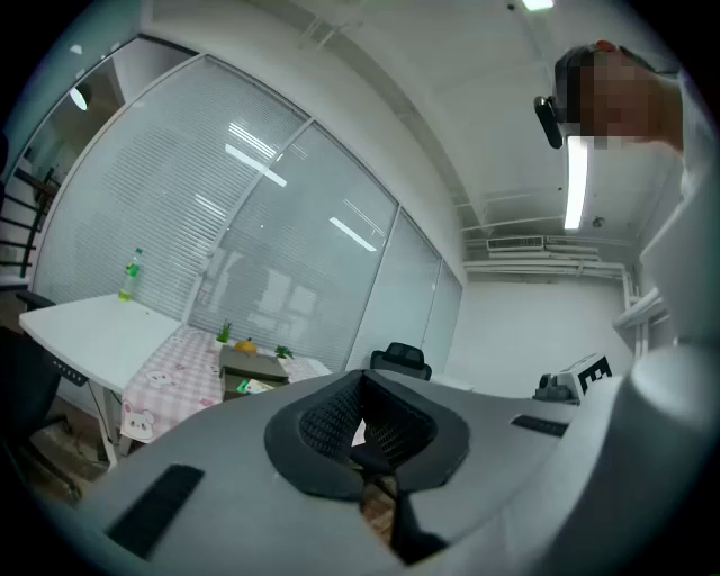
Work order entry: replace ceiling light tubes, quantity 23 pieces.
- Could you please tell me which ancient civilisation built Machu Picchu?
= The Inca civilisation
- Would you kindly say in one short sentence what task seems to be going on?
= Someone wearing a head-mounted device seems to be holding or setting up the gripper, but no specific task is clear.
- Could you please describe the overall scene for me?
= This is a wide fisheye view of a white-walled indoor room with glass partitions, blinds and bright ceiling lights. On the left there are white tables, one with a pink checked cloth, along with some small plants and a bottle. A person whose face is blurred leans in from the right, and a grey and black gripper fills the foreground.
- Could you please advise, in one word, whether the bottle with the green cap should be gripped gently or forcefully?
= Gently
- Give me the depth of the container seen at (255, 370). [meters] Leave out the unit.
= 0.49
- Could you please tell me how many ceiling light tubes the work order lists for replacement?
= The work order lists 23 pieces.
